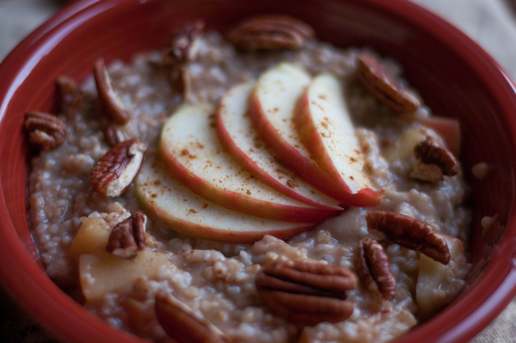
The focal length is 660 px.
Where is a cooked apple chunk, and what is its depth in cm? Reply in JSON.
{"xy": [440, 279], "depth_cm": 20.3}
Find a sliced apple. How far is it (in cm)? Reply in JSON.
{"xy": [202, 211], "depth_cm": 21.5}
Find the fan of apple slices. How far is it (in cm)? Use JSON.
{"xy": [259, 160], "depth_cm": 22.1}
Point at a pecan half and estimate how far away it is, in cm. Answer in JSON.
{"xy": [306, 291], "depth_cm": 18.9}
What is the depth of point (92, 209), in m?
0.216
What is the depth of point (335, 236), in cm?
21.3
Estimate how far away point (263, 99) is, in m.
0.237
